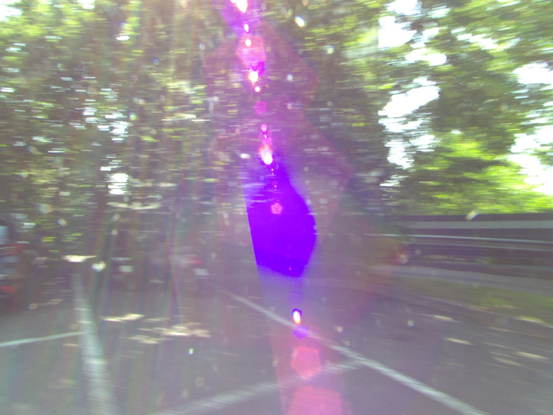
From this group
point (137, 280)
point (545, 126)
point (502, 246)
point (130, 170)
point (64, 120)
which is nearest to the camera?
point (64, 120)

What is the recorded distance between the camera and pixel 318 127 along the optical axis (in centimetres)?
579

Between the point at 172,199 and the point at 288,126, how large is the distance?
3771 millimetres

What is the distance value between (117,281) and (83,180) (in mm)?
2695

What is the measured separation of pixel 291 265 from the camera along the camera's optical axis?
25.7 feet

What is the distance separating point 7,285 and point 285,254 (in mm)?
5041

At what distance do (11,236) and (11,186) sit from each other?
480 cm

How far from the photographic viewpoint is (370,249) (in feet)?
24.2

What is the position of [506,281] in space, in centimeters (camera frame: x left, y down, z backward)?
(-532, 166, -820)

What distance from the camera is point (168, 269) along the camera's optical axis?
713 centimetres

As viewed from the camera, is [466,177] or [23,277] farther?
[466,177]

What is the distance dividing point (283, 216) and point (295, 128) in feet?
9.53

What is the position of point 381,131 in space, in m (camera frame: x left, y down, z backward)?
(-1.75, -1.22, -5.97)

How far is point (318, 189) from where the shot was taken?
7.79 m

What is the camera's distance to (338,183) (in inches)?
301

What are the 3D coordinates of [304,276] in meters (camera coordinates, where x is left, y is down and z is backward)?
(-0.61, 1.41, -7.61)

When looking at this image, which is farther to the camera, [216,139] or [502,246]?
[502,246]

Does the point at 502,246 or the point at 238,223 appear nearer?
the point at 238,223

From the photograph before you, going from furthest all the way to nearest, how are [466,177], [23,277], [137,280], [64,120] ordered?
[137,280], [64,120], [466,177], [23,277]

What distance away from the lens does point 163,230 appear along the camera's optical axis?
830 cm

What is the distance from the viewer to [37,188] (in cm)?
914

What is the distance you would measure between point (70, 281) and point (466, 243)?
10.3 metres

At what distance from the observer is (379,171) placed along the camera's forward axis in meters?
7.04
